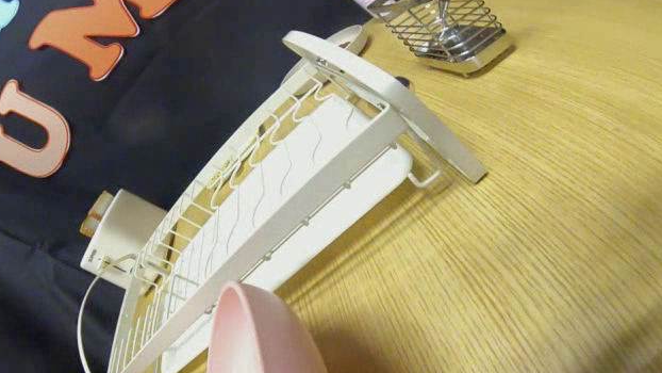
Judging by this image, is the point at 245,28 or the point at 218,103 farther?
the point at 218,103

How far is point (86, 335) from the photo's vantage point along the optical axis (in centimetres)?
72.1

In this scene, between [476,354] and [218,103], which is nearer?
[476,354]

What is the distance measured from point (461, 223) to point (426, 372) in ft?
0.33

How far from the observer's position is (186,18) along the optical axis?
644mm

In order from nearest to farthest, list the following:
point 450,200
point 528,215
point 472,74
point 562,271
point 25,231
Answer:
point 562,271, point 528,215, point 450,200, point 472,74, point 25,231

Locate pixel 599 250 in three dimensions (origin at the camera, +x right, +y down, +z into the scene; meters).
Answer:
(0.125, 0.024, 0.125)

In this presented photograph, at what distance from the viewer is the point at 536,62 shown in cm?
24.8

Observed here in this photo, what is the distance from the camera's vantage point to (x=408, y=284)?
19.8 cm

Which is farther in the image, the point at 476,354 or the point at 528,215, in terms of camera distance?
the point at 528,215

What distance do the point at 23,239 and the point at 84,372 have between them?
516mm

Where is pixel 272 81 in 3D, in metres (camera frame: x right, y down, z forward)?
(-0.127, -0.283, 0.768)

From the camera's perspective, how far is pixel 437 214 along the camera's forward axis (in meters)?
0.22

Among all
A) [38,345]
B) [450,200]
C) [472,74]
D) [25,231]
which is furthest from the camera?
[25,231]

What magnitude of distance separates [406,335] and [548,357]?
0.272 feet

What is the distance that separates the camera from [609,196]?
0.448 ft

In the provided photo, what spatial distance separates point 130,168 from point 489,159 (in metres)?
0.86

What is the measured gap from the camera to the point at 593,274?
0.12m

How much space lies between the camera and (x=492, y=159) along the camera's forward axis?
217 mm

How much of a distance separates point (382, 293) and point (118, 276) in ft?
1.84

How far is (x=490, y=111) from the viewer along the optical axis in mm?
251

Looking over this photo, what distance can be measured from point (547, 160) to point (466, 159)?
0.169 feet

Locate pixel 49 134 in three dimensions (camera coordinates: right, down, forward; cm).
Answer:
(-71.7, -21.5, 69.0)
